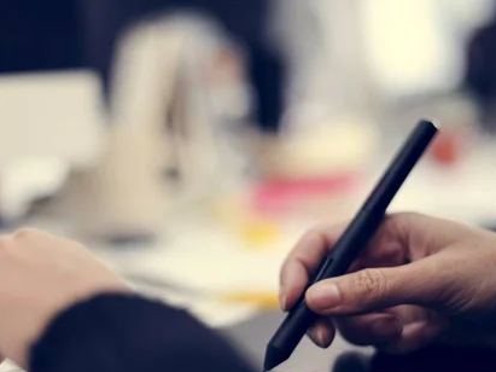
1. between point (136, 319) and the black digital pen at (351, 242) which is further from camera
black digital pen at (351, 242)
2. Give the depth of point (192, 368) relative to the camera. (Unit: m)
0.491
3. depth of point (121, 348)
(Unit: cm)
49.8
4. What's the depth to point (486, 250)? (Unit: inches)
24.9
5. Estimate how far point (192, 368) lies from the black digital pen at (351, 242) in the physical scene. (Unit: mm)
161
